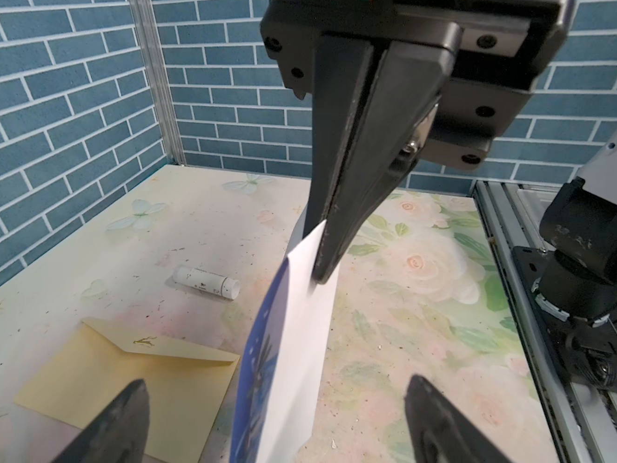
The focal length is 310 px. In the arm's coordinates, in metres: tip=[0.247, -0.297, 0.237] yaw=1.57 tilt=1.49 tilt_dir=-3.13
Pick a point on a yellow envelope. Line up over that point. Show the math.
Yellow envelope: at (111, 355)
Where the gripper would land: (271, 391)
Offset right in the image: about -0.210 m
Offset up in the image: about 0.186 m
Image right, in the arm's axes = (cos(yaw), sin(yaw)) = (cos(1.57), sin(1.57)) = (0.001, 1.000)
Image up, in the arm's axes = (-sin(yaw), cos(yaw)) = (-1.000, 0.001)
Move = offset right * image right + offset up * image up = -0.210 * (0.001, 1.000) + 0.186 * (-1.000, 0.001) = (-0.186, -0.210) m
Goal = tip + move = (0.247, -0.297) + (-0.186, -0.210) = (0.061, -0.507) m
Length of the move = sqrt((-0.186)^2 + (-0.210)^2) = 0.281 m
Lined up before the move (within 0.02 m)? 0.281 >= 0.02, so no
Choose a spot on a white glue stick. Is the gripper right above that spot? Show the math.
White glue stick: at (198, 279)
Where the gripper would land: (271, 391)
Offset right in the image: about -0.119 m
Offset up in the image: about 0.276 m
Image right, in the arm's axes = (cos(yaw), sin(yaw)) = (cos(1.57), sin(1.57)) = (0.001, 1.000)
Image up, in the arm's axes = (-sin(yaw), cos(yaw)) = (-1.000, 0.001)
Move = offset right * image right + offset up * image up = -0.119 * (0.001, 1.000) + 0.276 * (-1.000, 0.001) = (-0.276, -0.119) m
Goal = tip + move = (0.247, -0.297) + (-0.276, -0.119) = (-0.029, -0.416) m
Length of the move = sqrt((-0.276)^2 + (-0.119)^2) = 0.301 m
Lined up (within 0.02 m)? 0.301 >= 0.02, so no
